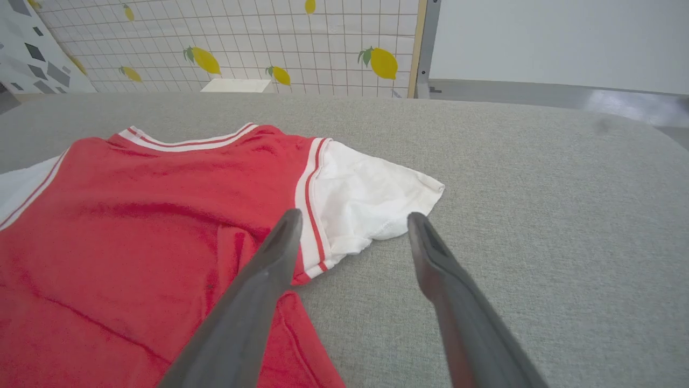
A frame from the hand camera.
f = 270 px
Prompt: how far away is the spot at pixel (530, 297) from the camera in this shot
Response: around 6.8 inches

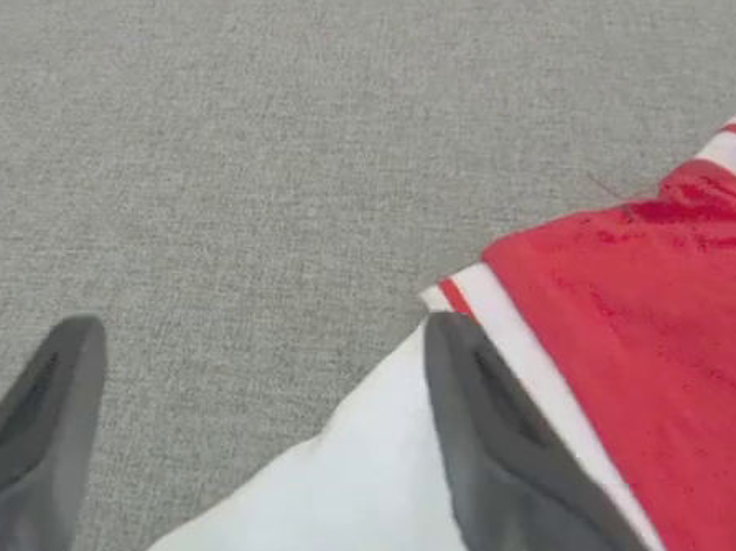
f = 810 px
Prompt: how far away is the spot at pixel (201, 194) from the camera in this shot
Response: around 9.2 inches

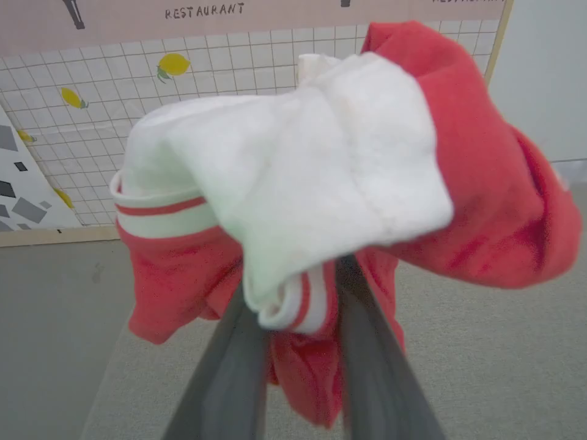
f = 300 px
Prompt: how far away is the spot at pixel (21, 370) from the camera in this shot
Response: around 29.7 inches

